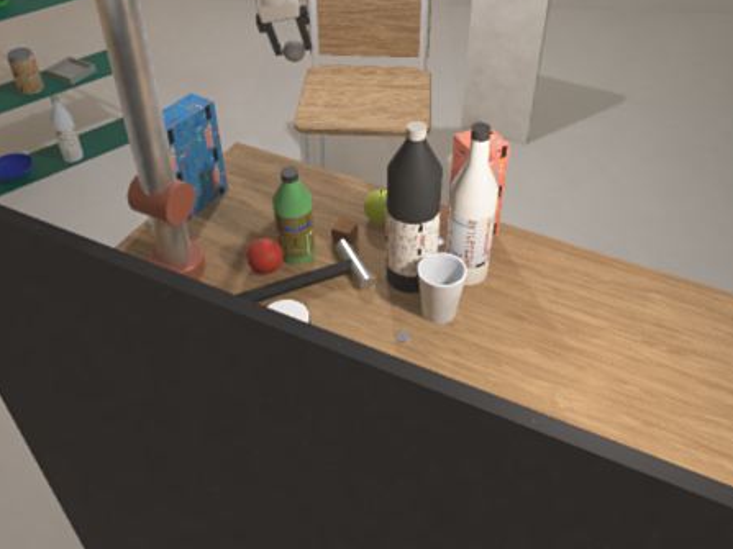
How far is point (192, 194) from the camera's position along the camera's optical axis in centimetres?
122.8

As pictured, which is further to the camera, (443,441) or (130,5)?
(130,5)

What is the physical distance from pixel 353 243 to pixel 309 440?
22.71 inches

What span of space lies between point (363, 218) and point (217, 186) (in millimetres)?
298

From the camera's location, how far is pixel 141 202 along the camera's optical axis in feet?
3.923

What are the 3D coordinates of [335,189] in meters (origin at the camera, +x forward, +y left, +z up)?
(1.498, 0.063, 0.173)

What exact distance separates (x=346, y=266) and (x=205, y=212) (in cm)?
33.3

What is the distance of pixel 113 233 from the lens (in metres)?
2.676

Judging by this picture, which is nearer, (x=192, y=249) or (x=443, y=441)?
(x=443, y=441)

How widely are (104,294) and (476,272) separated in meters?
0.642

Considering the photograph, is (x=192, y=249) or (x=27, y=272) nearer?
(x=27, y=272)

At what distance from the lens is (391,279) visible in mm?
1287

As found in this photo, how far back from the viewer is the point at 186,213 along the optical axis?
48.40 inches

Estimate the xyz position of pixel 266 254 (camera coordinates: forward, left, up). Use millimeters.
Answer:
(1281, 172, 34)

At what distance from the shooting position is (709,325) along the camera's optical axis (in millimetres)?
1222

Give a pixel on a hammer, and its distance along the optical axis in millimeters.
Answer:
(317,276), 1286 millimeters

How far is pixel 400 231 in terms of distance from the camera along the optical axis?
3.919ft

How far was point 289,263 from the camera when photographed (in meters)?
1.339

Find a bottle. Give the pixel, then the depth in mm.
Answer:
(473, 208), 1177 mm
